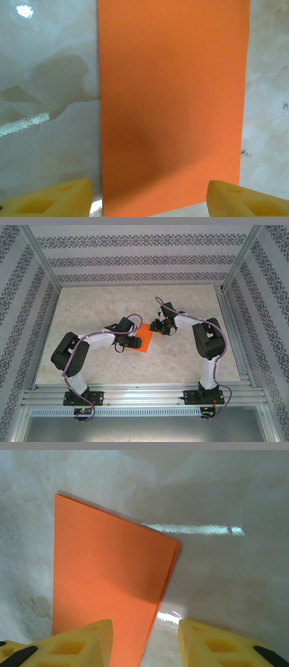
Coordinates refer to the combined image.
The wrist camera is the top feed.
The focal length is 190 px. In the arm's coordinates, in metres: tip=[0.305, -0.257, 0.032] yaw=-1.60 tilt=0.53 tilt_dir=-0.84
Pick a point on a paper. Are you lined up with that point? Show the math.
Paper: at (171, 97)
Spot straight below the gripper: (138, 175)
Gap right in the image ≈ 0.020 m
Gap up in the image ≈ 0.045 m
Image right, in the arm's axes = (cos(yaw), sin(yaw)) = (cos(-1.60), sin(-1.60)) = (-0.029, -1.000)
Image up, in the arm's axes = (-sin(yaw), cos(yaw)) = (1.000, -0.029)
Move = gap right × image right + gap up × image up = 0.020 × (-0.029, -1.000) + 0.045 × (1.000, -0.029) = (0.044, -0.021) m
New position = tip + move = (0.305, -0.257) + (0.044, -0.021) = (0.349, -0.278) m
Length of the move = √(0.044² + (-0.021)²) = 0.049 m
Lined up (within 0.02 m)? 0.049 ≥ 0.02, so no
